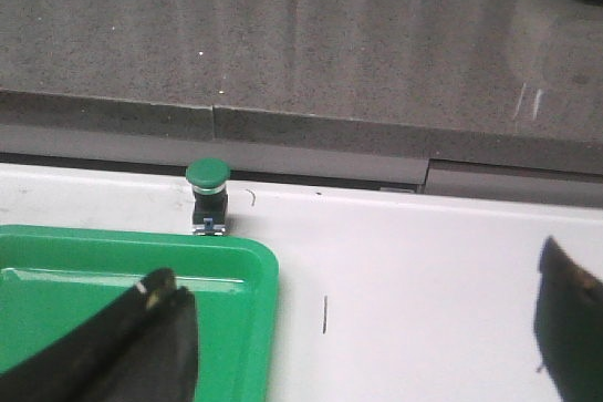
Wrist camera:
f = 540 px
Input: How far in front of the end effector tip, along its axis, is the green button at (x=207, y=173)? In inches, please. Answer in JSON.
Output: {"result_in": 13.7}
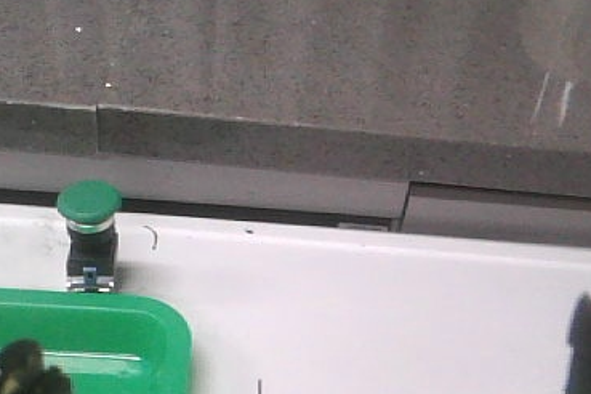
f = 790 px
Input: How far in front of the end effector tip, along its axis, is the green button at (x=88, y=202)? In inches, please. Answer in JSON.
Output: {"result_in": 13.7}
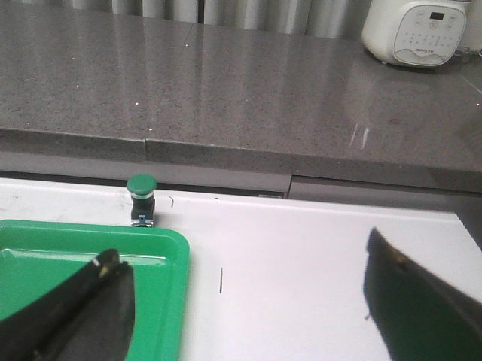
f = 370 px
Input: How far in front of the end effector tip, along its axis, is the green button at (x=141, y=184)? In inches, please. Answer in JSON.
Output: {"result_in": 13.7}
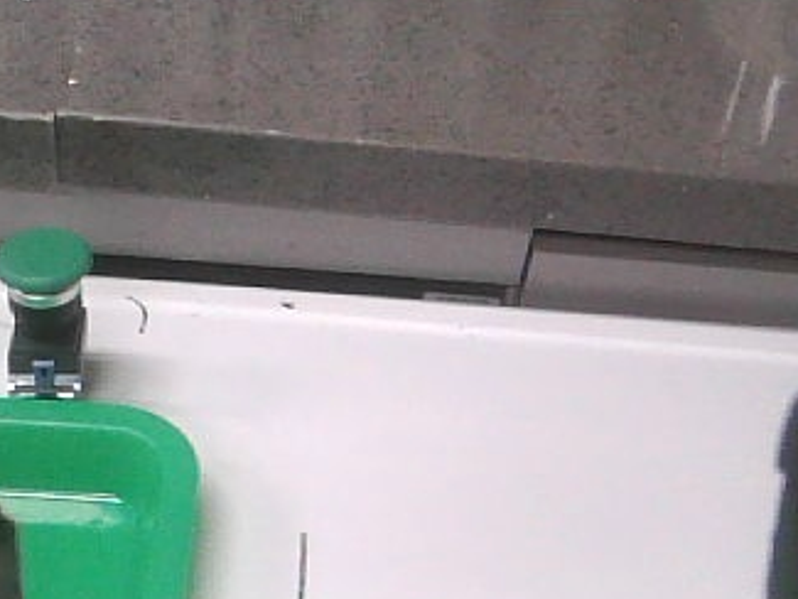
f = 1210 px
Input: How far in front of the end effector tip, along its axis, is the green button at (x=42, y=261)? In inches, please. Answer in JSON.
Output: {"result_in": 13.7}
